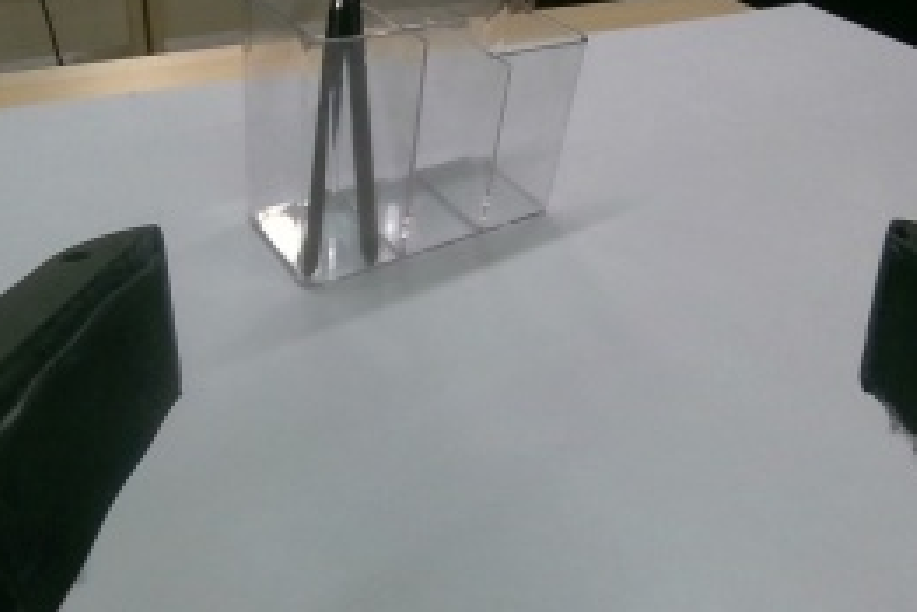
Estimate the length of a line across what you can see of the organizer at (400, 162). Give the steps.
True size ≈ 13.3 cm
Edge pixels: (248, 133), (569, 111)
Size in pixels = √((569 - 248)² + (133 - 111)²) = 322 px
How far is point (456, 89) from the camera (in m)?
0.277
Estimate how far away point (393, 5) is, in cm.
31.4
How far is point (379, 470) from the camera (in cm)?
22.4
